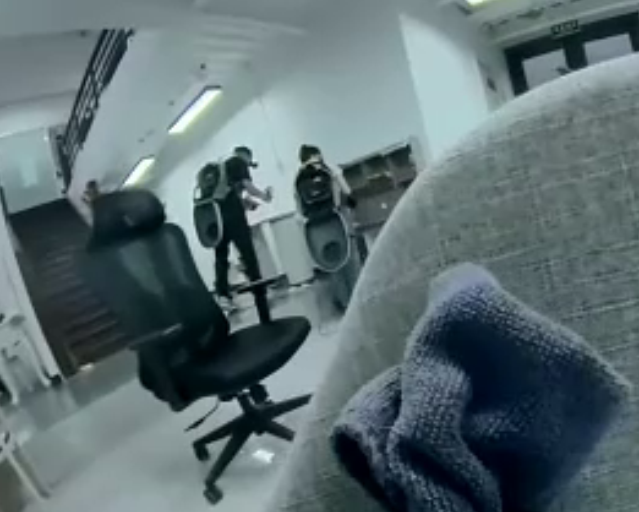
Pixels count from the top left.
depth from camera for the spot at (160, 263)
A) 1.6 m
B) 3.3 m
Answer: A
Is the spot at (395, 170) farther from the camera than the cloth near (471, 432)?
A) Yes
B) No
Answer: A
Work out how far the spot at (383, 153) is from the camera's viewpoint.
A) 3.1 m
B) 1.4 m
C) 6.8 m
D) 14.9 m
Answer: A
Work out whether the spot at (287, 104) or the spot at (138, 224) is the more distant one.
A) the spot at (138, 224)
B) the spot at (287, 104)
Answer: B
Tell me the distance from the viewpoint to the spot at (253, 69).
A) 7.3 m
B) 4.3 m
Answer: B
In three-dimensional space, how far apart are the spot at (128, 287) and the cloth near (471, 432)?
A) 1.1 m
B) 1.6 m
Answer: B
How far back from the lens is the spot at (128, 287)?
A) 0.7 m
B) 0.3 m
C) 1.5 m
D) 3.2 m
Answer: C
